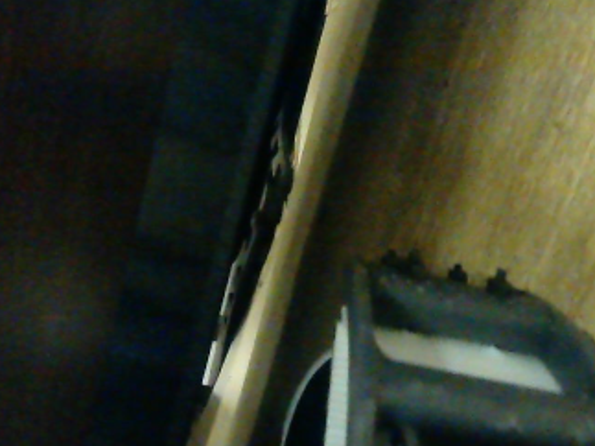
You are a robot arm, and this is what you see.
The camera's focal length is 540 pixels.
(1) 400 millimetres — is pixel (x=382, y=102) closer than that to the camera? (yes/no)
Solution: yes
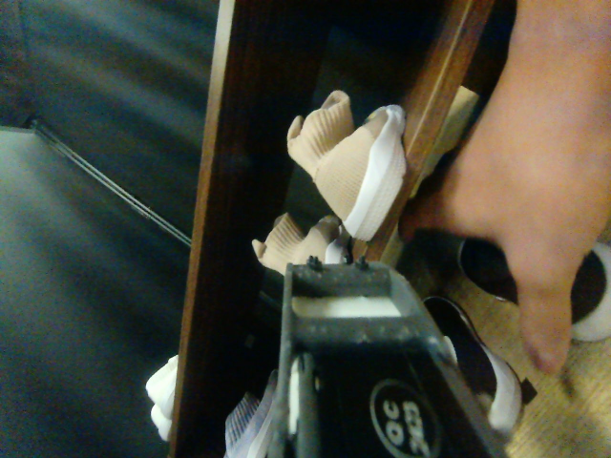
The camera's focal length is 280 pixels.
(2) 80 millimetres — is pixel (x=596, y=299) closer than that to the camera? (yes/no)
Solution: no
